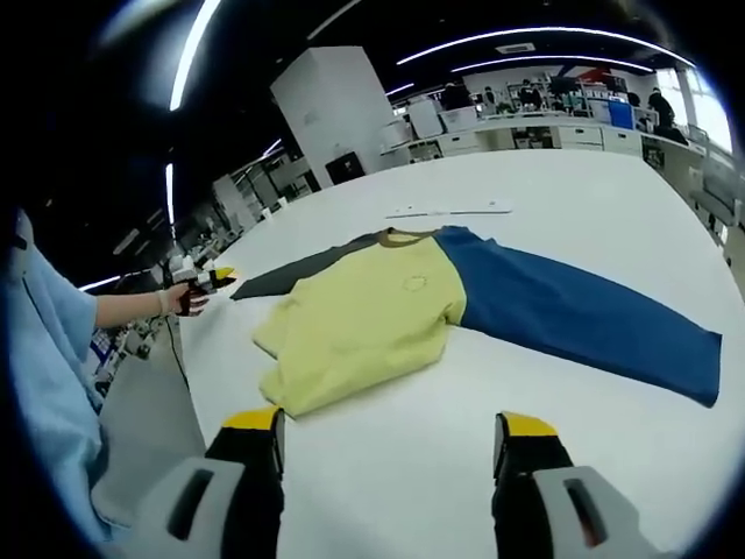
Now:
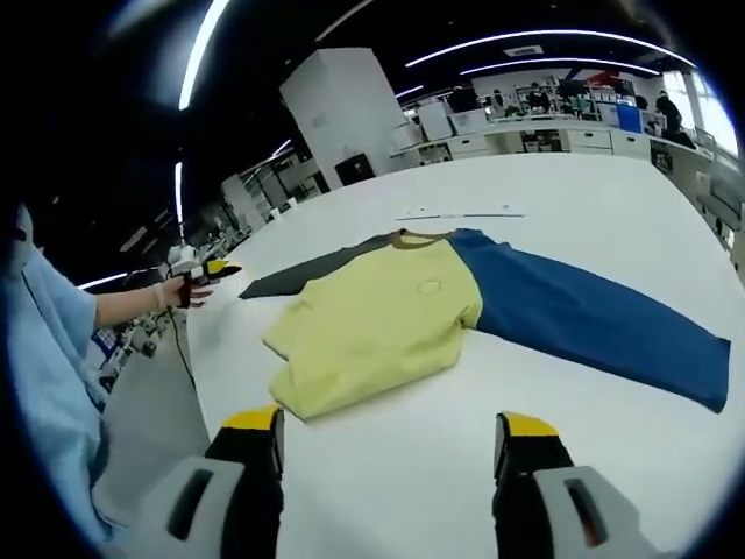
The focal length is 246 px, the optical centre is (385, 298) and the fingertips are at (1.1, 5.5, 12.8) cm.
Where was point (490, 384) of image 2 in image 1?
[475, 379]
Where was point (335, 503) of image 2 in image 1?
[327, 499]
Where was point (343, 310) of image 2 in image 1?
[331, 308]
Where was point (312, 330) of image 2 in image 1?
[300, 328]
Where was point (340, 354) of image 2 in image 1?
[326, 352]
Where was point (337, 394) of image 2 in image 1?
[323, 391]
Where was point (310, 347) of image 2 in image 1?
[298, 345]
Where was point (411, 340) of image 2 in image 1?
[397, 336]
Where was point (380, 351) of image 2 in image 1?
[365, 348]
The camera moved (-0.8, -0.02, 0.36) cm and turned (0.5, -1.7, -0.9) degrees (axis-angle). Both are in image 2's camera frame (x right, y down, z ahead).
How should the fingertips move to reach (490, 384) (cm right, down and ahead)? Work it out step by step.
In image 1: (475, 379)
Lens distortion: too large to triangulate
Estimated depth ≈ 18.0 cm
Right of the camera ≈ 8.6 cm
Down from the camera ≈ 7.1 cm
Offset = (right, down, depth) - fingertips = (8.6, 7.1, 18.0) - (1.1, 5.5, 12.8) = (7.5, 1.6, 5.2) cm
Between the fingers? no
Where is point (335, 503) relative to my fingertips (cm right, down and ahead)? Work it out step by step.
In image 1: (327, 499)
Lens distortion: too large to triangulate
Estimated depth ≈ 14.0 cm
Right of the camera ≈ -3.9 cm
Down from the camera ≈ 16.1 cm
Offset = (right, down, depth) - fingertips = (-3.9, 16.1, 14.0) - (1.1, 5.5, 12.8) = (-5.0, 10.6, 1.2) cm
Between the fingers? no
